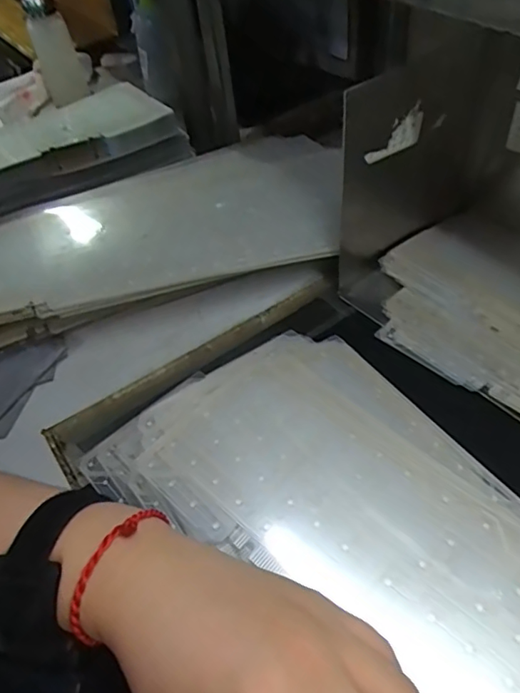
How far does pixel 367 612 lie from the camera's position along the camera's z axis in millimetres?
252

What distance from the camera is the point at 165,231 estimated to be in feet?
1.455

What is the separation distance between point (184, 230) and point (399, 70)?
19.7 centimetres

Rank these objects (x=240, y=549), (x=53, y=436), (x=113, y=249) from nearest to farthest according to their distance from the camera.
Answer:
1. (x=240, y=549)
2. (x=53, y=436)
3. (x=113, y=249)

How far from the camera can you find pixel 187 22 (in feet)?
1.727

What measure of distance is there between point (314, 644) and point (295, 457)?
0.393ft

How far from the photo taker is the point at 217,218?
0.454 meters

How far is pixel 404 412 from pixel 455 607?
0.113 meters

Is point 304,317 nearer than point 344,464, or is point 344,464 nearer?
point 344,464

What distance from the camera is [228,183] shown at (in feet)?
1.625

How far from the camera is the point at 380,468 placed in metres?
0.304

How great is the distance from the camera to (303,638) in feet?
0.666

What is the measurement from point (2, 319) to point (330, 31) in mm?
621

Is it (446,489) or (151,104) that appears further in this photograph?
(151,104)

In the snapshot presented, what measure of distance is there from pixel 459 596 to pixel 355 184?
0.279 meters

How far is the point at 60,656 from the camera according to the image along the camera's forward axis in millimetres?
247

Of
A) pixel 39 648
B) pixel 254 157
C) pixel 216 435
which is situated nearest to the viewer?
pixel 39 648

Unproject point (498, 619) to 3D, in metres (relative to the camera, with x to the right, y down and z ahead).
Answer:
(0.109, 0.125, 0.247)

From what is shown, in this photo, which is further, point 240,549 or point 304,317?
point 304,317

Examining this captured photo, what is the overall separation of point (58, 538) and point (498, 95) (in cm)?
48.1

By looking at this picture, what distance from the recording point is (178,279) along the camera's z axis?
16.35 inches

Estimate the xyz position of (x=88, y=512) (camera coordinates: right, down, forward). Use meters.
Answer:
(-0.083, 0.081, 0.259)

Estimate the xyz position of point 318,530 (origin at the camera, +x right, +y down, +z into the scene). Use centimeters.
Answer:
(3.1, 9.7, 28.3)
